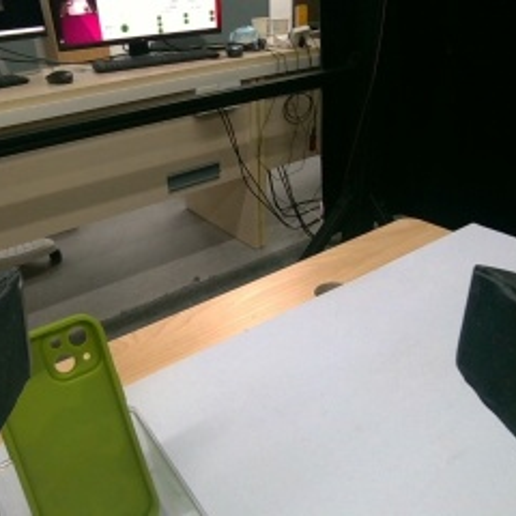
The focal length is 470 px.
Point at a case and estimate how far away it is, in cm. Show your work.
Location: (76, 431)
Edge pixels: (6, 448), (127, 411)
Size in the image = √((127 - 6)² + (448 - 411)²) = 127 px
Actual size ≈ 7.7 cm
Depth = focal length × actual size / size in the image = 470 × 7.7 / 127 = 28.5 cm
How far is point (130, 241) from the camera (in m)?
2.098
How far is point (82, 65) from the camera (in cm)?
170.4
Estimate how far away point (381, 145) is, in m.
1.470
